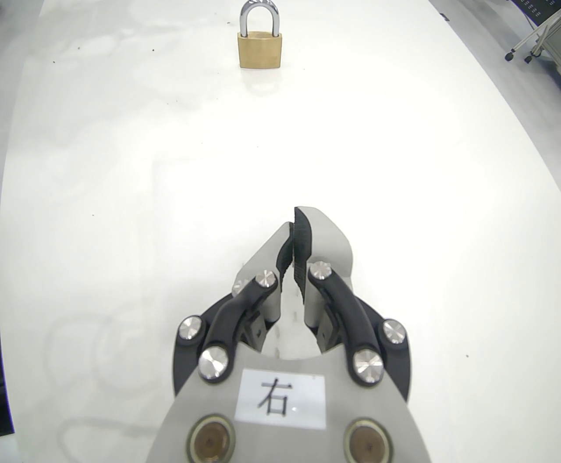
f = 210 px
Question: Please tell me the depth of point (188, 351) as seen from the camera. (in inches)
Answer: 2.6 in

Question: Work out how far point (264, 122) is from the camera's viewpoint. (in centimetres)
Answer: 20.7 cm

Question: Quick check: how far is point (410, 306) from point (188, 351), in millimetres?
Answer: 172 mm

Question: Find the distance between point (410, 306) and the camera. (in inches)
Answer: 6.6 in

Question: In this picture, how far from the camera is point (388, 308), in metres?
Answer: 0.165 m

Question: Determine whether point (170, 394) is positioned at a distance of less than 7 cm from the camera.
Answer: No

